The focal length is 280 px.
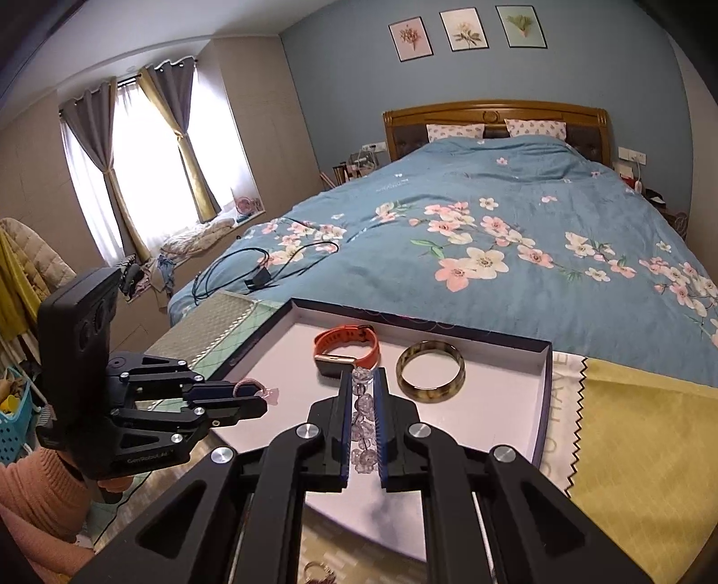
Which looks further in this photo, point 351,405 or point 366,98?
point 366,98

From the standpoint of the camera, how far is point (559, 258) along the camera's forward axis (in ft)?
1.56

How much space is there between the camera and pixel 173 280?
1763 mm

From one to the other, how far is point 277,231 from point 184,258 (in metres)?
1.32

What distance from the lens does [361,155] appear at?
7.606 ft

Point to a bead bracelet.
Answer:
(362,422)

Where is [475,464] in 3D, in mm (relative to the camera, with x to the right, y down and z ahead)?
(34, 46, 68)

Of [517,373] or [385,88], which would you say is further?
[385,88]

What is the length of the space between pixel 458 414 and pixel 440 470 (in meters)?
0.15

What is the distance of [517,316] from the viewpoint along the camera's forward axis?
0.36 metres

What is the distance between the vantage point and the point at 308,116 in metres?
2.32

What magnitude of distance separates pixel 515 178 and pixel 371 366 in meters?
1.20

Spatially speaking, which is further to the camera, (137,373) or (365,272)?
(365,272)

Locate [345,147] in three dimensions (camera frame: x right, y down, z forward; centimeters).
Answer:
(-15.0, -161.4, 237.4)

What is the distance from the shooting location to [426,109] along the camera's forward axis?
169.0 cm

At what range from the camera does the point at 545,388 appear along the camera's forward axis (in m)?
0.17

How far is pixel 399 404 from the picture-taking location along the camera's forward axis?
0.315 ft

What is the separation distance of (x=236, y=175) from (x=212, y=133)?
20.64 inches
